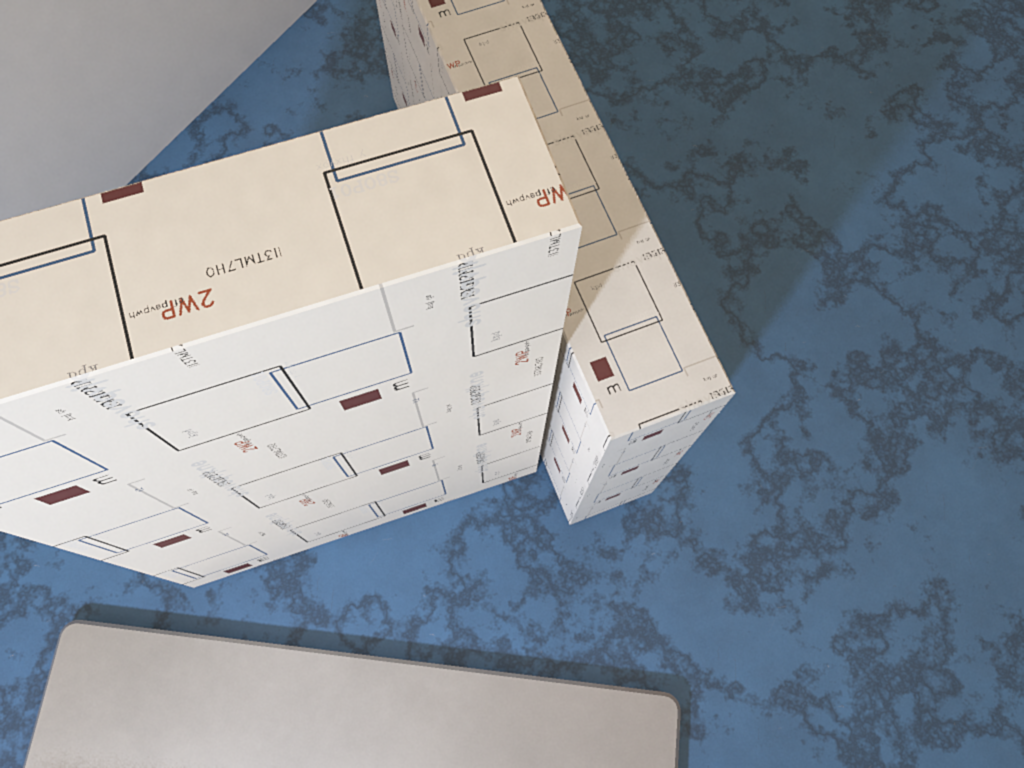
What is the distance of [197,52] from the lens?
545 millimetres

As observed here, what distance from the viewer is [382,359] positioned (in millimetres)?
268

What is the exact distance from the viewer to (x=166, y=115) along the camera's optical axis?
0.555 meters

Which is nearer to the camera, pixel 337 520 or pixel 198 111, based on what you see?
pixel 337 520

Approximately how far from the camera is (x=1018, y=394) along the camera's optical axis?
20.71 inches

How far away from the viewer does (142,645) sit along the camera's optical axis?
1.510ft

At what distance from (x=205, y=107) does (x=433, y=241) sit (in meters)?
0.427

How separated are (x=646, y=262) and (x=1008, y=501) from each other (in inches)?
12.19

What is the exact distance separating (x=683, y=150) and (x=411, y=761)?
1.341 ft

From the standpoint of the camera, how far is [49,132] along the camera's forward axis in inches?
19.12

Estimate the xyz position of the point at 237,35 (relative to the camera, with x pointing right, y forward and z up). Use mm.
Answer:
(-179, 566, 228)

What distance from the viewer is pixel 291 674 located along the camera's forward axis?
17.98 inches

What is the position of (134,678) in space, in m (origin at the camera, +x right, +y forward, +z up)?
(-0.198, 0.455, -0.155)

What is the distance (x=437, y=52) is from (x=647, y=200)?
0.740 feet

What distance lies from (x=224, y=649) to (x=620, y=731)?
8.39 inches

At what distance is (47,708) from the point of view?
44.9 centimetres

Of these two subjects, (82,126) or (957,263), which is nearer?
(82,126)

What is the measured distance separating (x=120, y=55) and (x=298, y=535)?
293 millimetres

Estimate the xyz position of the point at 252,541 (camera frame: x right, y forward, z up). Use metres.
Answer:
(-0.128, 0.428, -0.078)

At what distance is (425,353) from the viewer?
27.6cm

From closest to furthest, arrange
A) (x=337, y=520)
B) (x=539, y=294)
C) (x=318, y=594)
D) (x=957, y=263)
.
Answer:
(x=539, y=294) < (x=337, y=520) < (x=318, y=594) < (x=957, y=263)

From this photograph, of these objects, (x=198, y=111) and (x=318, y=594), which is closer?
(x=318, y=594)

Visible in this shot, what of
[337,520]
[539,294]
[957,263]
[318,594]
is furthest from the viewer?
[957,263]
